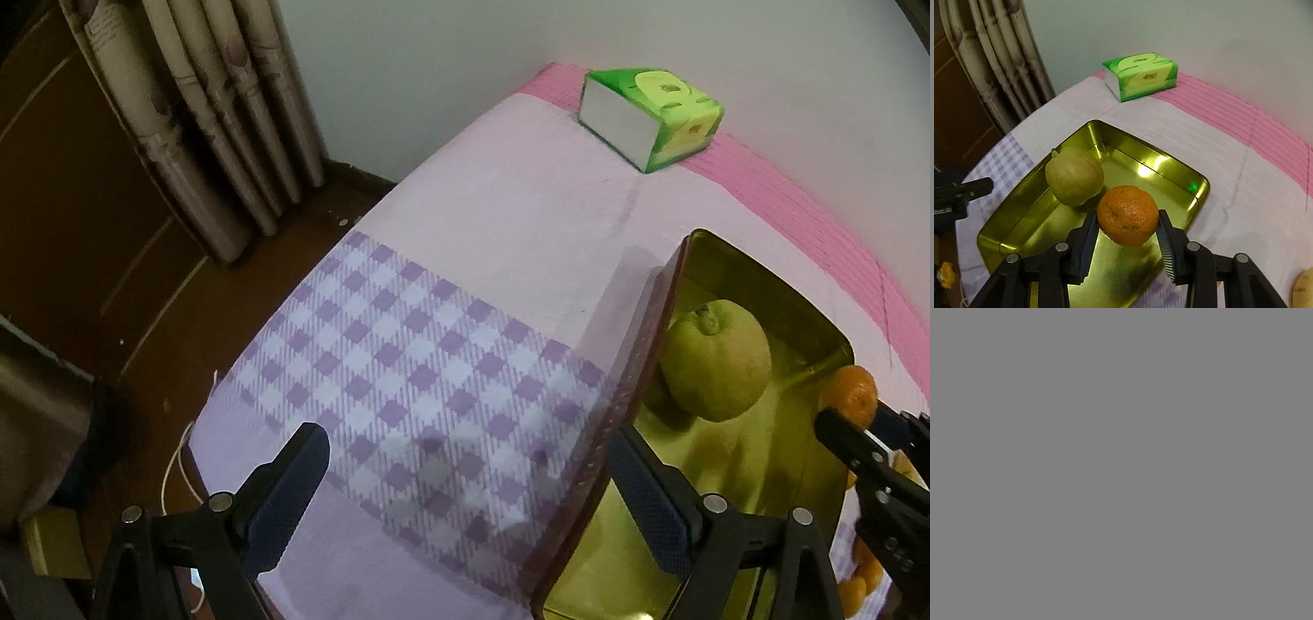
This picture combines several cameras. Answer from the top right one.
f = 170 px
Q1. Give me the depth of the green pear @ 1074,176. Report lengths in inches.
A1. About 6.5 inches from the camera.

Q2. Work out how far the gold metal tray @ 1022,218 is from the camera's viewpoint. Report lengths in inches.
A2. 7.9 inches, roughly.

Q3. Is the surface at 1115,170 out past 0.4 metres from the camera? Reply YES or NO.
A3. NO.

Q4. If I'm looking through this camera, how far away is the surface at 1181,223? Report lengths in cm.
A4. 18.2 centimetres from the camera.

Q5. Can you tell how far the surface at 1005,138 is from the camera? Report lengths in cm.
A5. It's roughly 32.0 centimetres from the lens.

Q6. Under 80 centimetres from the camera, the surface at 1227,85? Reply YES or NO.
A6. YES.

